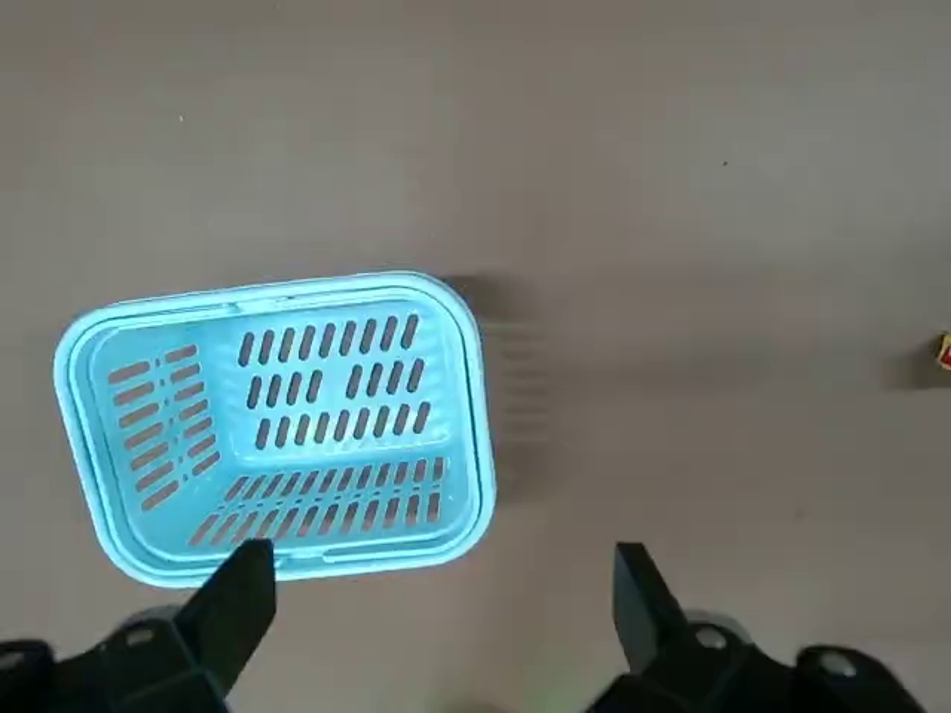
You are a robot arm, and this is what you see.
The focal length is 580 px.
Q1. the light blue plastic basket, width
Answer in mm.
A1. ~321 mm

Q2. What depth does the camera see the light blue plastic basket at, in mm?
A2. ~626 mm

